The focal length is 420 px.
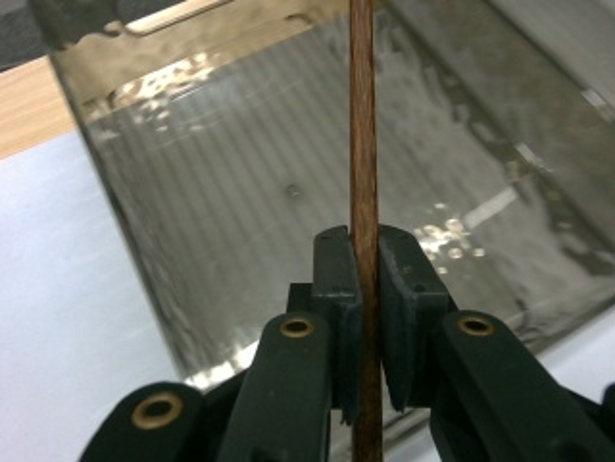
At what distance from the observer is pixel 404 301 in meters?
0.08

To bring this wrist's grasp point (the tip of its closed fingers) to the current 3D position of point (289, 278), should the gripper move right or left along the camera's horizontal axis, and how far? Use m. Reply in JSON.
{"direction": "left", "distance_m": 0.024}

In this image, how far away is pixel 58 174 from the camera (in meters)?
0.26

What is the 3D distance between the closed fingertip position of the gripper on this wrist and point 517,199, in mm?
105

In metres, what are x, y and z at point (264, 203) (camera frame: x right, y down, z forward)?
(-0.024, -0.016, 0.241)

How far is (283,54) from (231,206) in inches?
4.63

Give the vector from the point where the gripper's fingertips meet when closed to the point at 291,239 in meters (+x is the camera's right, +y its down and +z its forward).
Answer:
(-0.024, -0.003, 0.118)

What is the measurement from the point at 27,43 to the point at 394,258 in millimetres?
1533

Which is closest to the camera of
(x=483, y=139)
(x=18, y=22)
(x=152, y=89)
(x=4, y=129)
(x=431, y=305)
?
(x=431, y=305)

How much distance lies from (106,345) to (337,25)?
0.25m

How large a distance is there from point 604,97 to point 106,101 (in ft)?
1.06

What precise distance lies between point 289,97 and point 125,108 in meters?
0.11

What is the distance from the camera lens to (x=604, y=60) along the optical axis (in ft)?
0.89

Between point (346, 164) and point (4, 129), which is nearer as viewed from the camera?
point (346, 164)

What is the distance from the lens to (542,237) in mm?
178

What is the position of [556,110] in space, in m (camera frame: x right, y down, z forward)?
(0.117, -0.056, 0.189)

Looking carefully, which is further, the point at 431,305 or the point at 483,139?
the point at 483,139

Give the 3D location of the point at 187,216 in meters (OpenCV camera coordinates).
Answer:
(-0.068, -0.008, 0.240)

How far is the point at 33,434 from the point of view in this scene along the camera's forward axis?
20.1 centimetres

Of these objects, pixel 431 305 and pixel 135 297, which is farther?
pixel 135 297

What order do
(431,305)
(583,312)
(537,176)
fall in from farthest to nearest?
(583,312) > (537,176) > (431,305)

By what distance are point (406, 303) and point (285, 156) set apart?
0.618 ft

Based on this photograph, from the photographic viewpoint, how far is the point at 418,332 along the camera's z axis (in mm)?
75

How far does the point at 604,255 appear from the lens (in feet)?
0.48

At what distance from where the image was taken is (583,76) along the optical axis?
266 millimetres

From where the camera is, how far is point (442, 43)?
240 millimetres

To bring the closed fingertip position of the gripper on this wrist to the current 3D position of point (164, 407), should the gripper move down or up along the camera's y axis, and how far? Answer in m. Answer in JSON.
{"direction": "down", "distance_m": 0.017}
